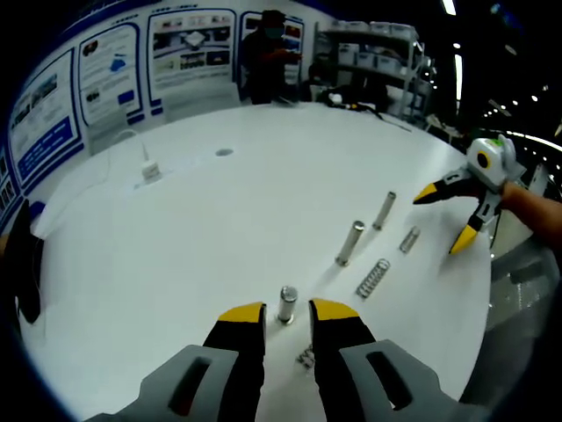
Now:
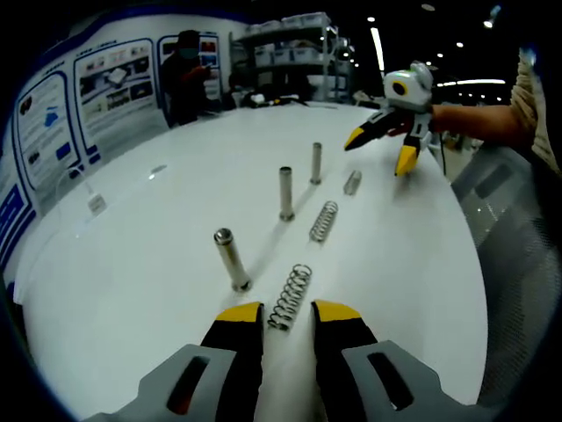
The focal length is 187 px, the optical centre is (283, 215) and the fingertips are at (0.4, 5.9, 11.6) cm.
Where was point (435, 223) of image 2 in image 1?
[463, 305]
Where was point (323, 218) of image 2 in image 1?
[373, 276]
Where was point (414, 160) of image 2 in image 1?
[471, 242]
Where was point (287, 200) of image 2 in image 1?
[349, 247]
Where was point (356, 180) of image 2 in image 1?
[414, 237]
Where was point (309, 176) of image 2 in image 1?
[373, 219]
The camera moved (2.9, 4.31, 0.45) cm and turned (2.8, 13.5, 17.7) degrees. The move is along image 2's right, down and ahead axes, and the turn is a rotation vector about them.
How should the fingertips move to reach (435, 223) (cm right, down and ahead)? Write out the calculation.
Same point in image 1: (463, 305)
Lens distortion: too large to triangulate
Estimated depth ~ 18.2 cm
Right of the camera ~ 19.5 cm
Down from the camera ~ 1.1 cm
From the fingertips = (right, down, depth) - fingertips = (19.5, 1.1, 18.2) - (0.4, 5.9, 11.6) = (19.1, -4.8, 6.6) cm
Between the fingers? no
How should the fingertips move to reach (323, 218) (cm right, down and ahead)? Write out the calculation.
Same point in image 1: (373, 276)
Lens distortion: too large to triangulate
Estimated depth ~ 18.7 cm
Right of the camera = (x - centre x) * depth / focal length = (323 - 283) * 18.7 / 187 = 4.0 cm
Down from the camera = (y - centre y) * depth / focal length = (218 - 215) * 18.7 / 187 = 0.3 cm
From the fingertips = (right, down, depth) - fingertips = (4.0, 0.3, 18.7) - (0.4, 5.9, 11.6) = (3.6, -5.6, 7.1) cm
Between the fingers? no
